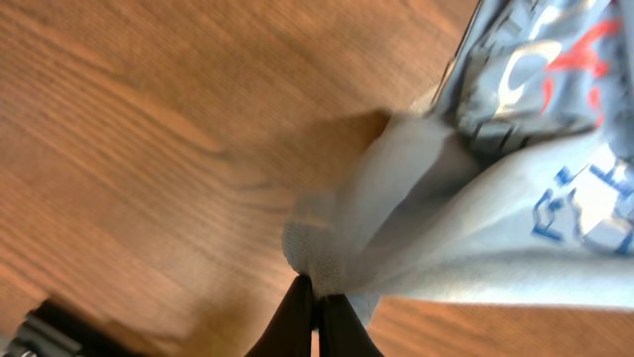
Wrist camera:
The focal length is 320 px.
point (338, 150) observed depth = 9.0 inches.
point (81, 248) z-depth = 10.3 inches.
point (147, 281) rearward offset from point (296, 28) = 2.0 inches.
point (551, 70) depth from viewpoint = 8.0 inches.
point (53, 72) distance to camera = 9.0 inches.
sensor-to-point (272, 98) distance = 8.8 inches.
